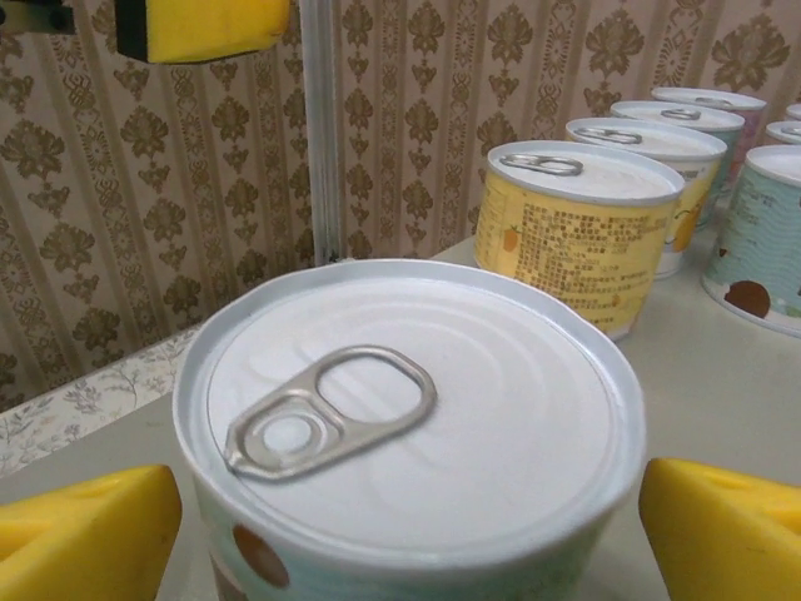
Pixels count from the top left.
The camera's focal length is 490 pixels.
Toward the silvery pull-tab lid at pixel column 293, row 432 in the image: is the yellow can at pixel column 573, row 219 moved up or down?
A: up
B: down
B

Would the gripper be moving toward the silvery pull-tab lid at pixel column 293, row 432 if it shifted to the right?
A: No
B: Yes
A

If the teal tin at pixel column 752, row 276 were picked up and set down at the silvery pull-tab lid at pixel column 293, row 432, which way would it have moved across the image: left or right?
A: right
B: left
B

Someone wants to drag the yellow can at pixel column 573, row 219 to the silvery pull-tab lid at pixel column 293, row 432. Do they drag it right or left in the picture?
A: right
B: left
B

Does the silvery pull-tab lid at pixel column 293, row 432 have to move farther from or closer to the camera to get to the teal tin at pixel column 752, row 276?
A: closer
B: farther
B

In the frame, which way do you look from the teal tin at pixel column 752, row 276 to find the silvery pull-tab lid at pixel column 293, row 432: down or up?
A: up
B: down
B

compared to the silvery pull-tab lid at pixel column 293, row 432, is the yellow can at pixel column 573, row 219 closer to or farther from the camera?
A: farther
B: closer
A

